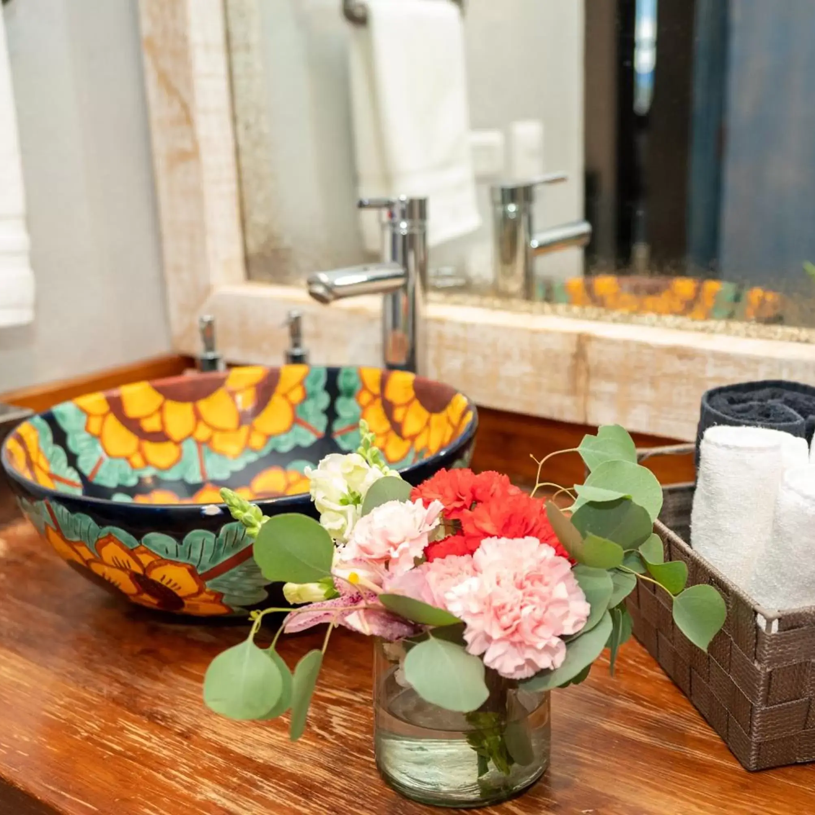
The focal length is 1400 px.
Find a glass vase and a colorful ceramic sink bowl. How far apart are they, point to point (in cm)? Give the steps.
Glass vase: pixel (457, 738), depth ~ 78.0 cm
Colorful ceramic sink bowl: pixel (200, 446), depth ~ 121.5 cm
Gap across the image ~ 25.4 cm
Depth gap = 121.5 - 78.0 = 43.5 cm
Straight-line distance = sqrt(gap across the image**2 + depth gap**2) = sqrt(25.4**2 + 43.5**2) = 50.4 cm
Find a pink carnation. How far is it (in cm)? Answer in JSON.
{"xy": [518, 606], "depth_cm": 69.3}
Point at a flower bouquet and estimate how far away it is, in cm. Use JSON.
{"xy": [457, 609], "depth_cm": 70.0}
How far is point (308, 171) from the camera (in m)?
1.425
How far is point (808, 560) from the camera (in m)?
0.786
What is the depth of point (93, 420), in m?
1.157
